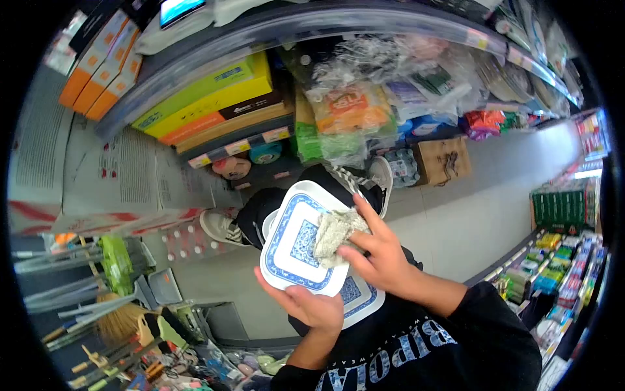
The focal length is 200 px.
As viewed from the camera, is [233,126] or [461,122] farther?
[461,122]

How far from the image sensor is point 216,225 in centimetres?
71.8

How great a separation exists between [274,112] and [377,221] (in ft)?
1.273

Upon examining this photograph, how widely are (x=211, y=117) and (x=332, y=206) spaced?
343 mm

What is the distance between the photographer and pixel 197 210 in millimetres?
680

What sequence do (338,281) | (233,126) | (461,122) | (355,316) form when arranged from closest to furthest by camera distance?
1. (338,281)
2. (355,316)
3. (233,126)
4. (461,122)

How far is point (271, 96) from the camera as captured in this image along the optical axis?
1.475 feet

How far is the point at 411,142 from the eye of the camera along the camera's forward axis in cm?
87.2

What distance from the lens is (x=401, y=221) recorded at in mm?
1007

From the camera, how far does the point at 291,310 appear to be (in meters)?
0.241

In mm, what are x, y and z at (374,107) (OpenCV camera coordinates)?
(137, -205, 386)

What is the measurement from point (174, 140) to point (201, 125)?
0.100 meters

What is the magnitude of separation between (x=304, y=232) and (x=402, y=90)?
0.428m

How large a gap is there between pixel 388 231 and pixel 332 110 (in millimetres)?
277

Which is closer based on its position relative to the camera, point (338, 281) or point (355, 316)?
point (338, 281)

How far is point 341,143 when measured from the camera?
17.31 inches

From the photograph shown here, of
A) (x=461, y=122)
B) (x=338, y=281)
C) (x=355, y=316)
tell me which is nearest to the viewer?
(x=338, y=281)

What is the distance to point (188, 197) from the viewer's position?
0.619 meters

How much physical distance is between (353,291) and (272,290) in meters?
0.234

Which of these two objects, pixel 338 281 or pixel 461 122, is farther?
pixel 461 122

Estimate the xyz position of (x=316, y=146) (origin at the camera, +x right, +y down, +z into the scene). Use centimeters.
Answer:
(1.1, -13.1, 45.8)

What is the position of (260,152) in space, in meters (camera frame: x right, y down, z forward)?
(-0.209, -0.200, 0.779)

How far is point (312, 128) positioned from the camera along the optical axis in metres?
0.457
